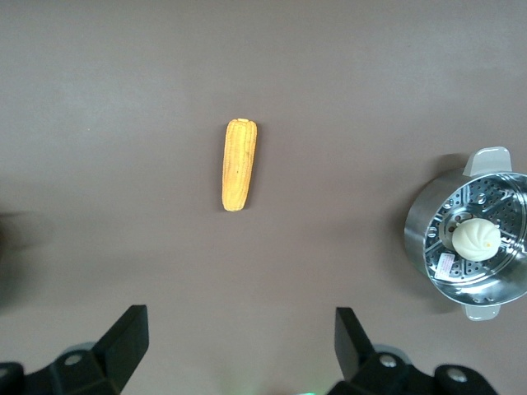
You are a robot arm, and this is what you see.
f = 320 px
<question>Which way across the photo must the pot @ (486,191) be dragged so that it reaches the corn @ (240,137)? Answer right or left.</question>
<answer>Left</answer>
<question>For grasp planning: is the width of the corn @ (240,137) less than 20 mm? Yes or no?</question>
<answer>No</answer>
